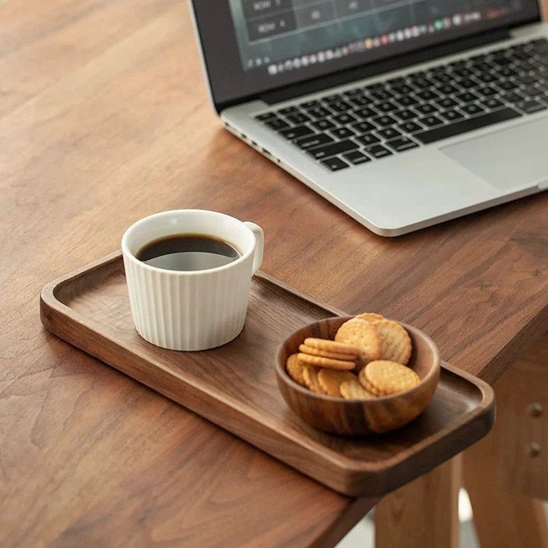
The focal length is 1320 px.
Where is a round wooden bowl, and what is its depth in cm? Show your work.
Position in the image: (359, 408)
Edges: (278, 385), (434, 390)
Size in pixels = sqrt((434 - 278)^2 + (390 - 385)^2) = 156 px
Actual size: about 9.0 cm
Depth = focal length * actual size / size in pixels = 1320 * 9.0 / 156 = 76.2 cm
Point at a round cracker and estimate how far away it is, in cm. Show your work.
Position in the image: (325, 362)
Edges: (298, 357), (355, 366)
Size in pixels = sqrt((355 - 298)^2 + (366 - 357)^2) = 58 px
Actual size: about 3.3 cm
Depth = focal length * actual size / size in pixels = 1320 * 3.3 / 58 = 75.1 cm
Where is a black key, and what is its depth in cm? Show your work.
Position in the image: (466, 126)
Edges: (415, 137), (518, 112)
Size in pixels = sqrt((518 - 415)^2 + (137 - 112)^2) = 106 px
Actual size: about 9.2 cm
Depth = focal length * actual size / size in pixels = 1320 * 9.2 / 106 = 114.6 cm
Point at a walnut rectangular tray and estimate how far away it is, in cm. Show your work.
Position in the image: (256, 388)
Edges: (44, 299), (455, 453)
Size in pixels = sqrt((455 - 44)^2 + (453 - 299)^2) = 439 px
Actual size: about 27.2 cm
Depth = focal length * actual size / size in pixels = 1320 * 27.2 / 439 = 81.8 cm
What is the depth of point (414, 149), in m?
1.104
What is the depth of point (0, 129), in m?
1.166
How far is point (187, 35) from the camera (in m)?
1.395
